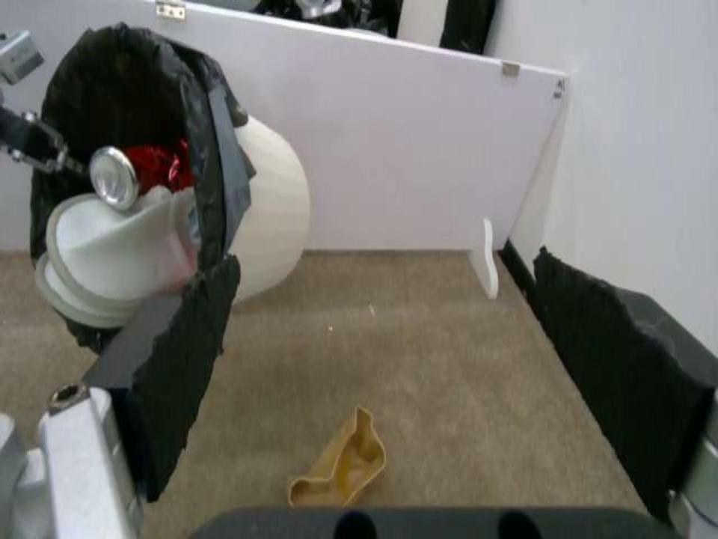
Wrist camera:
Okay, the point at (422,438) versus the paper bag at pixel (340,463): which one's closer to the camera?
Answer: the paper bag at pixel (340,463)
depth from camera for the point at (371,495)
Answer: about 61.1 cm
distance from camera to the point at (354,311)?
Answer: about 85.7 cm
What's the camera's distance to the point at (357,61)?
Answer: about 72.0 cm
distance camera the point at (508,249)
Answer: about 106.4 cm
